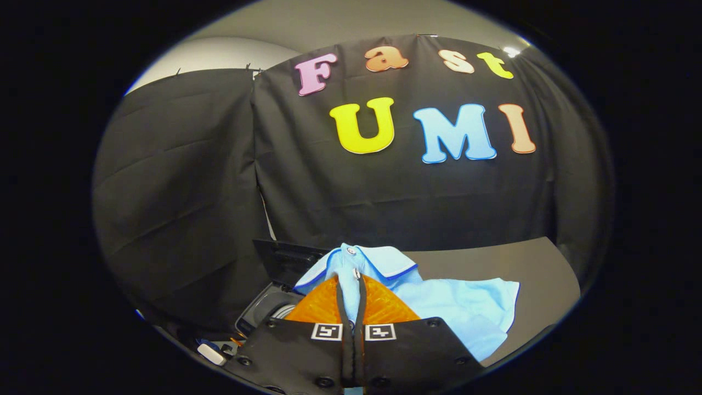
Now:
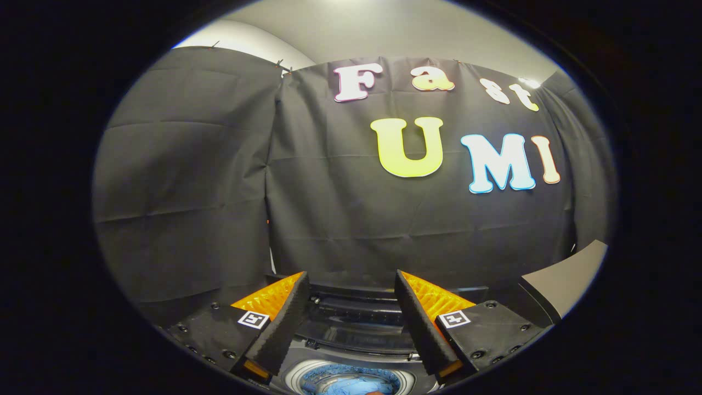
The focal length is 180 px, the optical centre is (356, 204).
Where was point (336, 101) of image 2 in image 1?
[300, 96]
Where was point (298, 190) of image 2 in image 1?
[280, 175]
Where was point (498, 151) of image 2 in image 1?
[452, 122]
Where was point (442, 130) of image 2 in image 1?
[393, 108]
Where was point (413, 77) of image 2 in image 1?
[367, 59]
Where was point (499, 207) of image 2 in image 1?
[455, 176]
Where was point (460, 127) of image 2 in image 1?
[413, 103]
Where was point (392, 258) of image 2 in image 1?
[360, 222]
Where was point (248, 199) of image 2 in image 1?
[245, 189]
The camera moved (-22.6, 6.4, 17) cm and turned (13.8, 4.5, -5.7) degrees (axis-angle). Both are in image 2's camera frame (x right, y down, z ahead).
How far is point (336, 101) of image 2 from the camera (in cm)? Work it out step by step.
Match in image 1: (300, 96)
Lens distortion: too large to triangulate
Depth by eye ≈ 75.6 cm
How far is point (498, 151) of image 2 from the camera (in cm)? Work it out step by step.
Match in image 1: (452, 122)
Lens distortion: too large to triangulate
Depth by eye ≈ 59.2 cm
